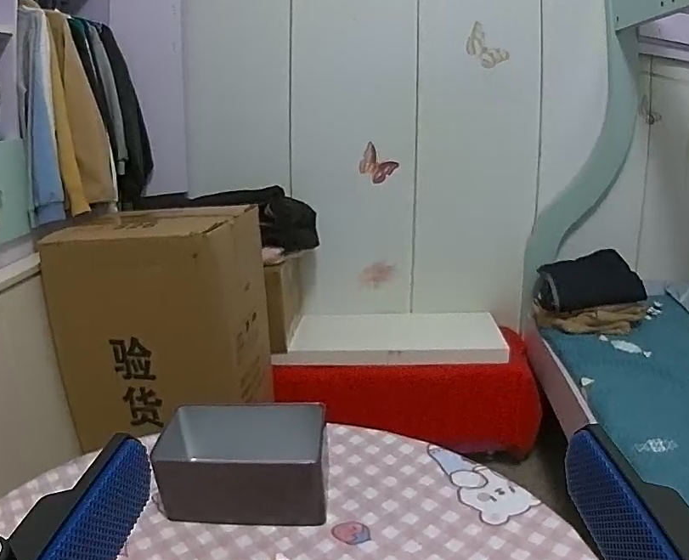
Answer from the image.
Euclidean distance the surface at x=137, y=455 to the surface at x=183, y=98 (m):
1.67
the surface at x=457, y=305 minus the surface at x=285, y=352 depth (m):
0.25
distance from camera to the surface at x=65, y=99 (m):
1.16
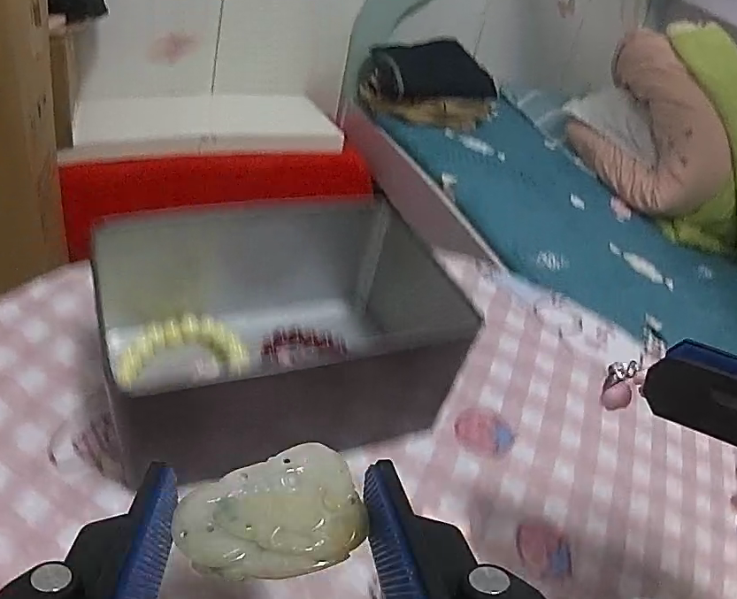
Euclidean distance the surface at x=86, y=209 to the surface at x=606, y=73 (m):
1.85
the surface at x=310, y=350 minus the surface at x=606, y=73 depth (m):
-1.57
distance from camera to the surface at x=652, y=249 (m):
1.20
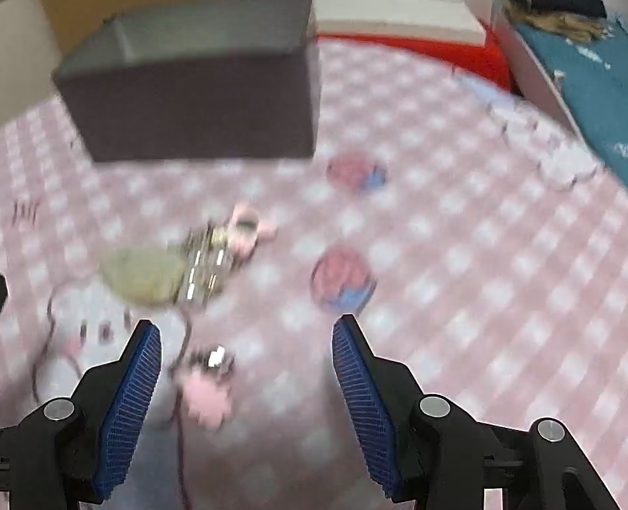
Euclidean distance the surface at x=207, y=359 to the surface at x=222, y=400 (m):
0.02
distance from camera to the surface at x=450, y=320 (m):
0.16
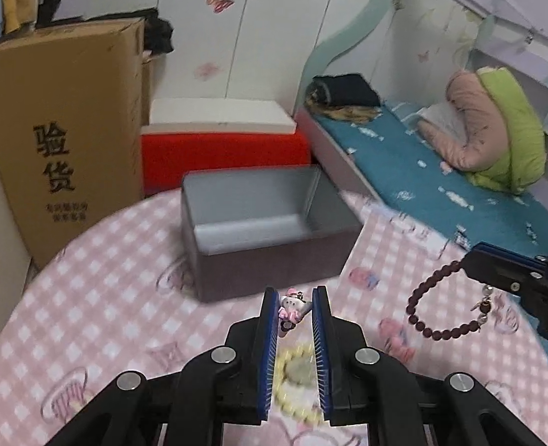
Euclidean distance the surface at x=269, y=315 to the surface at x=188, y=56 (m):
1.49
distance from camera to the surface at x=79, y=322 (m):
0.21
